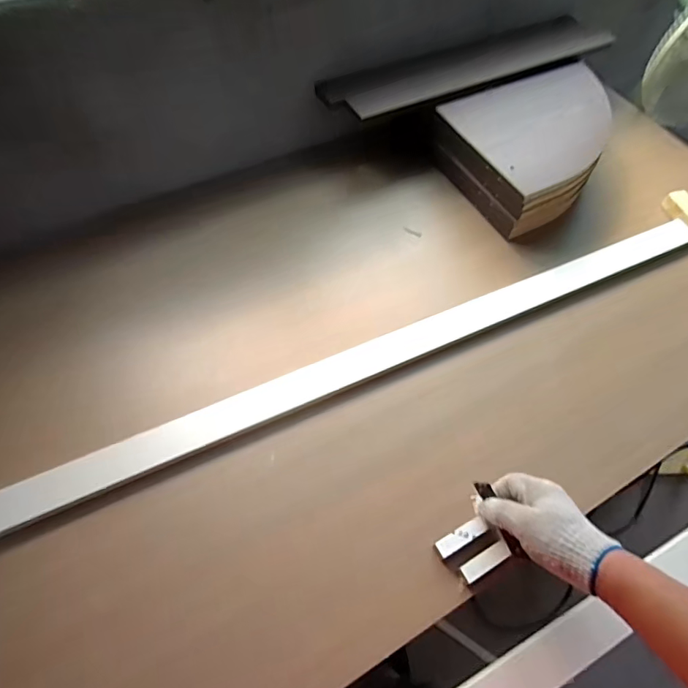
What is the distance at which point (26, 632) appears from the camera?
1.793 feet

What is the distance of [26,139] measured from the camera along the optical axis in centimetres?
65.3

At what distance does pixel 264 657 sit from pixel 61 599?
0.26 metres

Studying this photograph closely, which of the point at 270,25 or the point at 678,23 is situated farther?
the point at 678,23

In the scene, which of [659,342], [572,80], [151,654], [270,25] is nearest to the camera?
[151,654]

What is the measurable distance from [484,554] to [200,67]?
30.81 inches

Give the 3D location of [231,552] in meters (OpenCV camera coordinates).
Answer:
(-0.159, 0.293, 0.672)

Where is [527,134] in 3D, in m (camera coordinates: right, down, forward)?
(0.325, -0.372, 0.849)

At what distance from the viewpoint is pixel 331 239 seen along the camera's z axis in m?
0.81

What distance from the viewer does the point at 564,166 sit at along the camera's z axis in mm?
836

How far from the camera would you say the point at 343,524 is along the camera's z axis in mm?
728

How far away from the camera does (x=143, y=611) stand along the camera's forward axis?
599mm

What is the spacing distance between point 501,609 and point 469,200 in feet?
3.38

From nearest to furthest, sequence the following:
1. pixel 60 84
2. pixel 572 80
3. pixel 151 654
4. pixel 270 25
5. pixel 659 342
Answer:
pixel 151 654, pixel 60 84, pixel 270 25, pixel 659 342, pixel 572 80

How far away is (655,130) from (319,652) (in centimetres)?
120.5

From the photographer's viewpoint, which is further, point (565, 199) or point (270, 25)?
point (565, 199)

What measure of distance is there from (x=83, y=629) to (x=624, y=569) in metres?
0.59

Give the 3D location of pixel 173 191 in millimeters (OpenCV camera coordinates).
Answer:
(-277, -248, 777)

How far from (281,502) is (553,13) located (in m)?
1.19

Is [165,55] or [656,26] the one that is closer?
[165,55]

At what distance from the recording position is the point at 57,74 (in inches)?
25.31

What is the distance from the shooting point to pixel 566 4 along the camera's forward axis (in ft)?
3.54

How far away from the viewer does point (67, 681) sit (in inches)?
21.01
